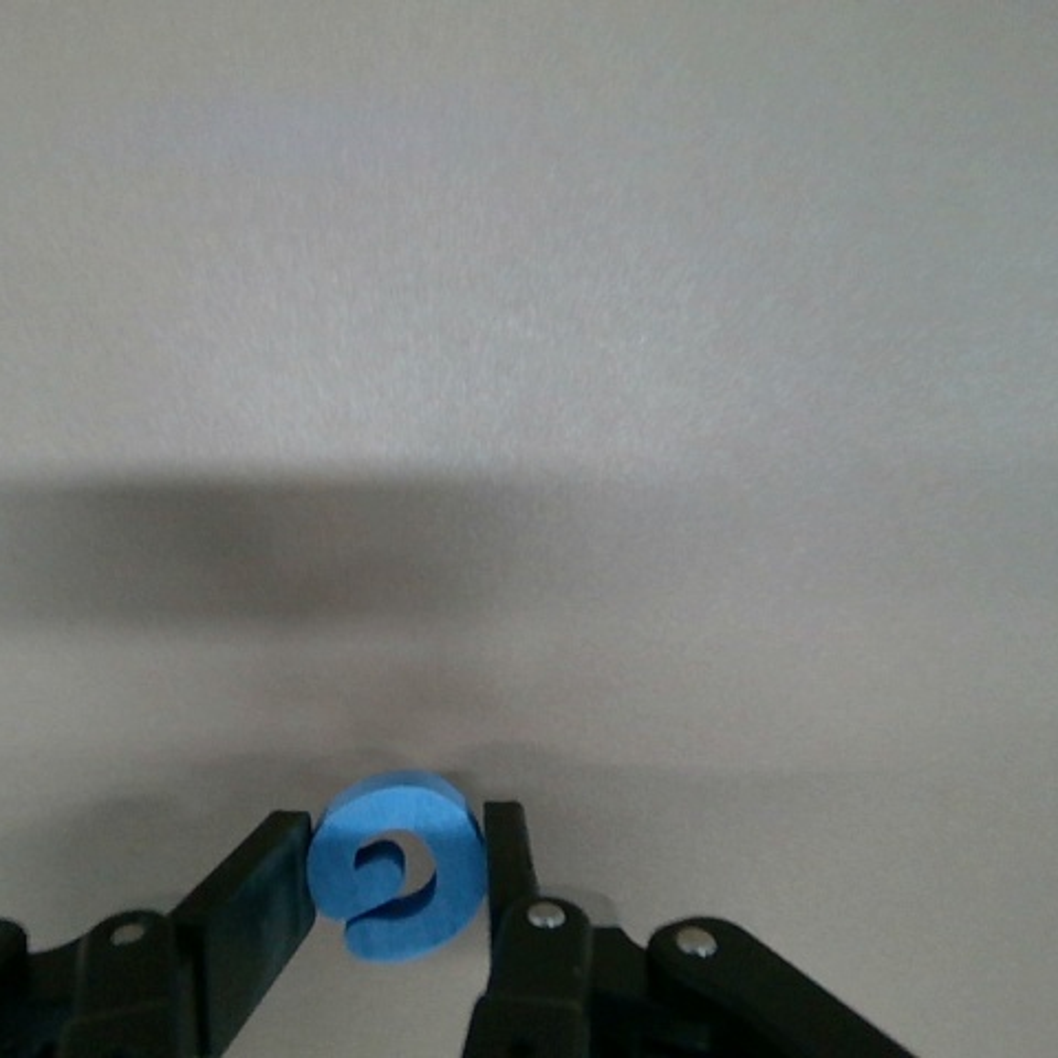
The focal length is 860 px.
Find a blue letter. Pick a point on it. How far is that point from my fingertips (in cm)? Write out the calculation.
Where the fingertips would meet: pixel (389, 843), depth ~ 16.4 cm
Blue letter: pixel (395, 871), depth ~ 15.6 cm
Ahead = object depth - fingertip depth = 15.6 - 16.4 = -0.8 cm
Right of the fingertips ~ 0.2 cm
Down from the fingertips ~ 0.2 cm
Total distance = sqrt(ahead**2 + right**2 + down**2) = sqrt((-0.8)**2 + 0.2**2 + 0.2**2) = 0.8 cm
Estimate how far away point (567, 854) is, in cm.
17.2
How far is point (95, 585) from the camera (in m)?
0.161
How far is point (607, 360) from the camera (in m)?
0.163
